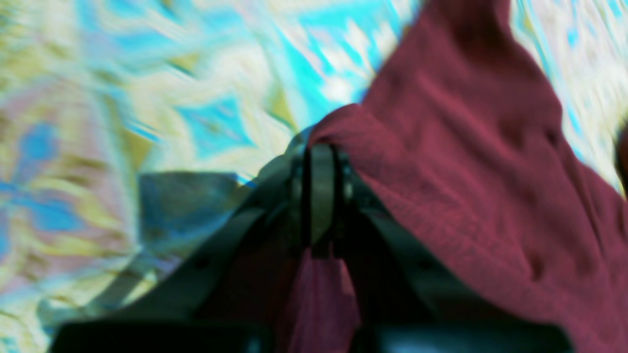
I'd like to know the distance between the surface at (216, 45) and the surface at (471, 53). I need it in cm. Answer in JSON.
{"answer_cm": 14.9}
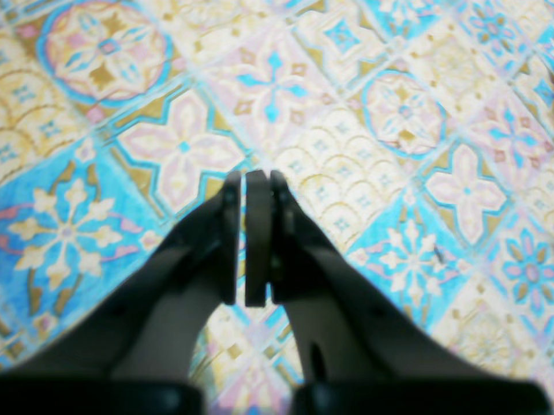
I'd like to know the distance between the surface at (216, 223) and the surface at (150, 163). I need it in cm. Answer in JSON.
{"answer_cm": 13.7}
